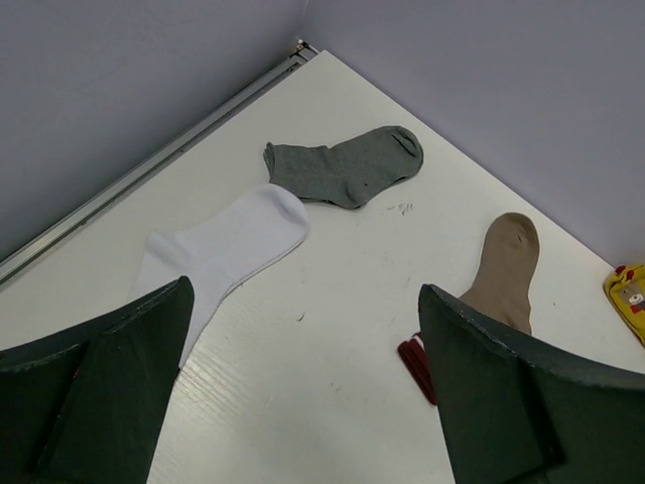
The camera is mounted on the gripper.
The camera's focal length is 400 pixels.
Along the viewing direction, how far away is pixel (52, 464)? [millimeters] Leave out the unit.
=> 75
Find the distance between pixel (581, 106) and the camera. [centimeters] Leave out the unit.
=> 49.0
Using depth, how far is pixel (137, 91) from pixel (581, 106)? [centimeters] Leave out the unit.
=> 52.0
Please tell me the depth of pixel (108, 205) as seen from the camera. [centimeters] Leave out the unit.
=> 41.5
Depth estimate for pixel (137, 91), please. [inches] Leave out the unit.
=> 15.4
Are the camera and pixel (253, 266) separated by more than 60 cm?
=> No.
